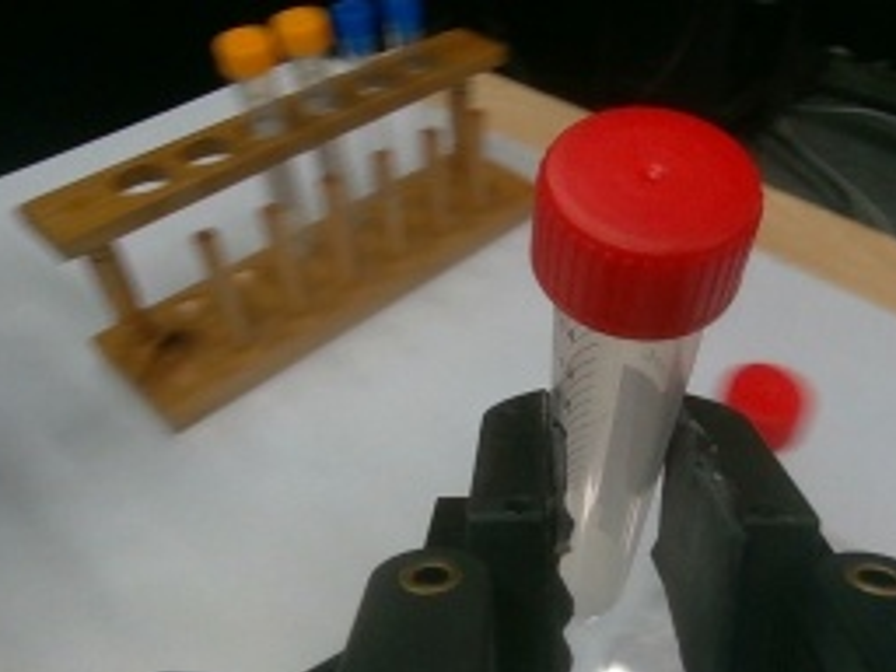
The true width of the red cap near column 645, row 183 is 0.016 m.
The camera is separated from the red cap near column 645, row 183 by 0.056 m.
